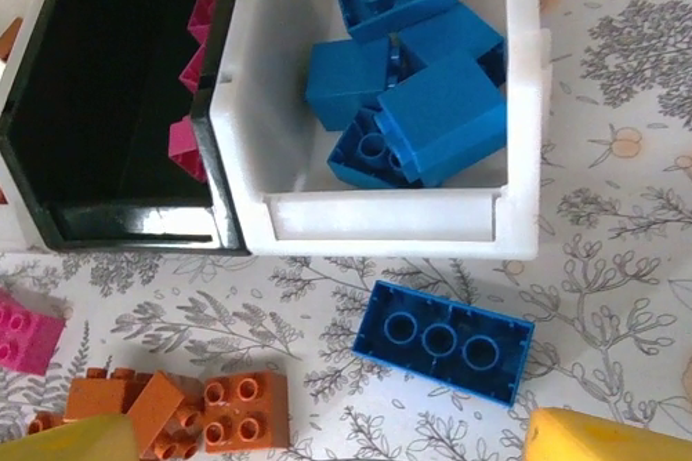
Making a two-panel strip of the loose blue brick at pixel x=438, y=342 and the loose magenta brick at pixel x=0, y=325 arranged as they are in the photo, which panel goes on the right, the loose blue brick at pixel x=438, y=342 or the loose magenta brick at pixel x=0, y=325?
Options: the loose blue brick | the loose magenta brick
the loose blue brick
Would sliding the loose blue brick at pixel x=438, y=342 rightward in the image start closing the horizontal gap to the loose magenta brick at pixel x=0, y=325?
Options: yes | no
no
